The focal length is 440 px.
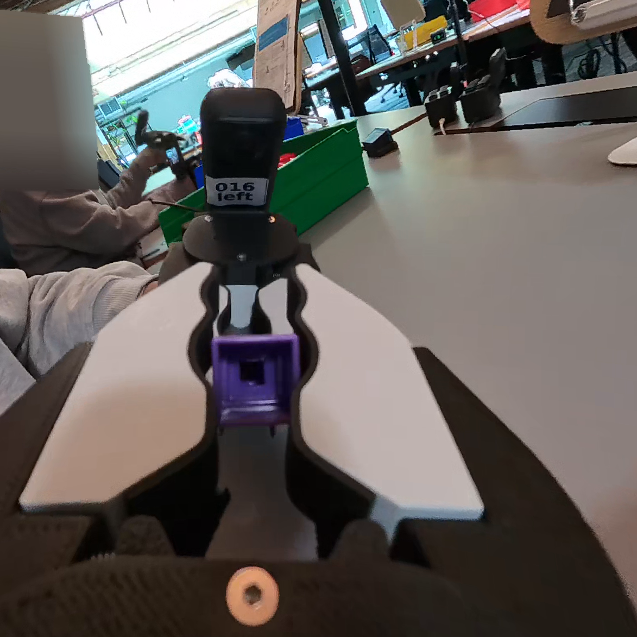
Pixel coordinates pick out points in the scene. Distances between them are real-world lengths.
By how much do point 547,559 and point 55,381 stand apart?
0.275ft

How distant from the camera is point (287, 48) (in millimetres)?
1271

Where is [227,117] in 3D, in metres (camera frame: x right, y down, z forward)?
(-0.047, -0.102, 0.211)

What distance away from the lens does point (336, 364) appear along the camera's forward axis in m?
0.09

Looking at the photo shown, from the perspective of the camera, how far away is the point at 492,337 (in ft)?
1.03

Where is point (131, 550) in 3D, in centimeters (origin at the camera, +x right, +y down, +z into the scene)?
(-2.5, 3.1, 5.6)

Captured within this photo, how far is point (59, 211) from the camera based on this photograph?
993 mm

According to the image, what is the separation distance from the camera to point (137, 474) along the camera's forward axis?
66 millimetres

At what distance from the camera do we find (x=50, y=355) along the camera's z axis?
39.4 centimetres

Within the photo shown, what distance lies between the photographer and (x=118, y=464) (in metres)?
0.07

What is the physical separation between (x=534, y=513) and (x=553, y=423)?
19.4 cm

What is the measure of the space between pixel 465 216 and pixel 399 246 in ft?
0.24

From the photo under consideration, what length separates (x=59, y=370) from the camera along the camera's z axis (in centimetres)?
8.1

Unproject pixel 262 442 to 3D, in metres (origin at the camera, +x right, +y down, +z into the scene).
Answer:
(-0.042, 0.085, 0.307)

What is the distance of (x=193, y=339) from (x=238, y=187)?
0.19m

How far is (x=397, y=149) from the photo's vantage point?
0.84 metres

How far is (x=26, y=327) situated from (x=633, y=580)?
46.4 centimetres

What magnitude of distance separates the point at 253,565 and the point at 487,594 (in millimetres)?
30
